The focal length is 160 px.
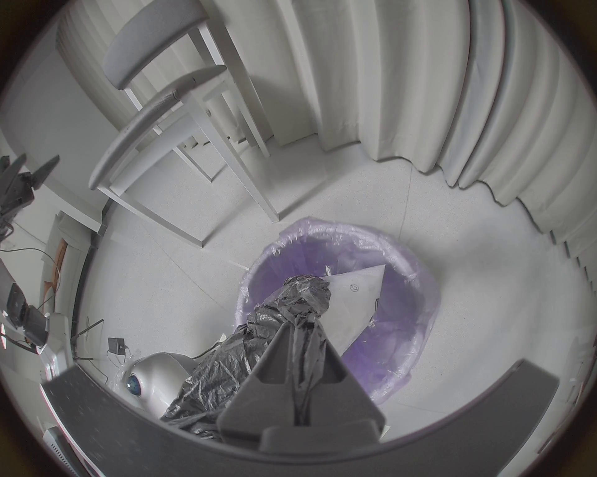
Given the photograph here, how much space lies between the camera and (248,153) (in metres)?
0.76

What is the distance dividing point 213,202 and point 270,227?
0.35m

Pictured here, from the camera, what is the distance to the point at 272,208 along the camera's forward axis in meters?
0.48

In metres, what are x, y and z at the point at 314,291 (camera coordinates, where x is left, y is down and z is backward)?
(-0.013, 0.041, -0.122)

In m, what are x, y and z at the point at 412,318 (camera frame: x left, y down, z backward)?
(-0.130, 0.090, -0.147)

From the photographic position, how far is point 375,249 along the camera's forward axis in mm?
181

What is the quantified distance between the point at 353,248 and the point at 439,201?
0.46m

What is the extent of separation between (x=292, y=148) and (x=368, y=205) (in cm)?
44.5

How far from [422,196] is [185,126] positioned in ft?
2.10

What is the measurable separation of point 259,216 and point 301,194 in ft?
0.54

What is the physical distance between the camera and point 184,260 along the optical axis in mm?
581

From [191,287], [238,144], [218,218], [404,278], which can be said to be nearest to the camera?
[404,278]

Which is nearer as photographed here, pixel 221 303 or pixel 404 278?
pixel 404 278

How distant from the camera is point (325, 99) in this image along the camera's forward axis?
0.41 m

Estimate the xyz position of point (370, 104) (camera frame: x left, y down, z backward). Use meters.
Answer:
(-0.217, -0.406, -0.372)

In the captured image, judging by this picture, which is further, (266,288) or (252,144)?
(252,144)

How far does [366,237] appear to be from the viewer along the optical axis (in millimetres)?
185

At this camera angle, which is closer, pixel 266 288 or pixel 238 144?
pixel 266 288

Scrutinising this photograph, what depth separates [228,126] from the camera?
2.420 feet

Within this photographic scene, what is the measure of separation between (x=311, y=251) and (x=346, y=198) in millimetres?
336

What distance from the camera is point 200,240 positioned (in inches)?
22.49

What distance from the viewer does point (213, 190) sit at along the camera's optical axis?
0.71 metres

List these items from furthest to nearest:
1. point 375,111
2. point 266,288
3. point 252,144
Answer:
point 252,144, point 375,111, point 266,288
